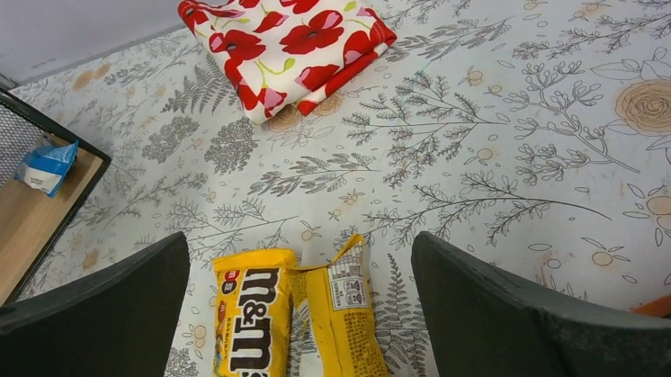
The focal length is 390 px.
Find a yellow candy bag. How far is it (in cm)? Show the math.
Position in the image: (251, 272)
Edge pixels: (216, 326), (288, 328)
Size in pixels = √((288 - 216)² + (328 - 326)²) = 72 px
Real size ≈ 4.9 cm
Depth = focal length · real size / size in pixels = 390 · 4.9 / 72 = 26.5 cm
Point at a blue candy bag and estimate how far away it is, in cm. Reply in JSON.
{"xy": [47, 162], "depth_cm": 41.5}
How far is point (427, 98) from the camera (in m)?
0.298
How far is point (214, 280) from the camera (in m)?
0.305
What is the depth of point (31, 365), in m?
0.064
